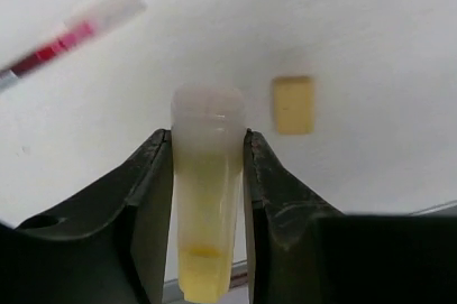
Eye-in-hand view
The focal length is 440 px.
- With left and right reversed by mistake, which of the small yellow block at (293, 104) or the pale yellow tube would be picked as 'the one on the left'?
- The small yellow block.
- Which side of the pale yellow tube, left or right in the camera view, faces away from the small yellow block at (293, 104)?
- Left.
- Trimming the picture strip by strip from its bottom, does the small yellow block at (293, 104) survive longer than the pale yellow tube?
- Yes.
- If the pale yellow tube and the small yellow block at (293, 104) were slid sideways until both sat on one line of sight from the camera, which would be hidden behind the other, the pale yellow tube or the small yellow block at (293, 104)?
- The small yellow block.
